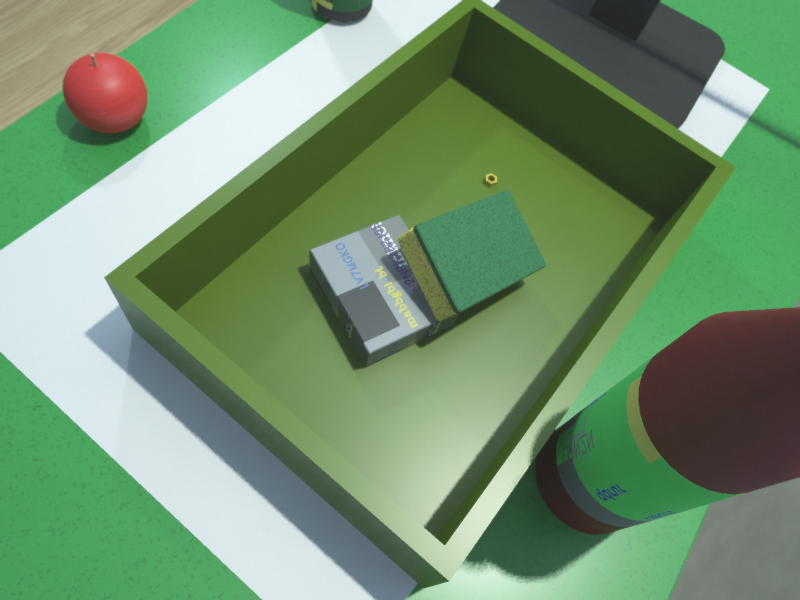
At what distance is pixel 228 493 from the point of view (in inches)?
15.79

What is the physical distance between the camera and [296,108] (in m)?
0.552

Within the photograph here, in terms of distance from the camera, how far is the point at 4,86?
58.62 inches

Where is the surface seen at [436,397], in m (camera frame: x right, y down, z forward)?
(0.026, 0.069, 0.447)

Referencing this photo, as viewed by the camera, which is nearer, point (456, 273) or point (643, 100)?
point (456, 273)

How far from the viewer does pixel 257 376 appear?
435mm

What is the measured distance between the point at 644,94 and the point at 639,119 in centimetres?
12.7

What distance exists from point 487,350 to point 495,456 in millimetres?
78

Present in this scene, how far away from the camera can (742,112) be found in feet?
2.077

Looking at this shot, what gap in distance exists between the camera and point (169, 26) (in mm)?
575

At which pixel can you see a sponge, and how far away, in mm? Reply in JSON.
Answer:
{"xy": [471, 253], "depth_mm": 437}

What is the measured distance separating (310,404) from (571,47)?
1.442 feet

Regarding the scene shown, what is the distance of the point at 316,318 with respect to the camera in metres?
0.461

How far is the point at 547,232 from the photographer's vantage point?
1.728 ft

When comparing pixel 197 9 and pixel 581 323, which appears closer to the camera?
pixel 581 323

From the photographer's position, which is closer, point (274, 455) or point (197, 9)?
point (274, 455)

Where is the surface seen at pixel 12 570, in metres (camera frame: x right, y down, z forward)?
(-0.224, 0.156, 0.366)

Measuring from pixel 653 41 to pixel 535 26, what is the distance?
0.125 meters
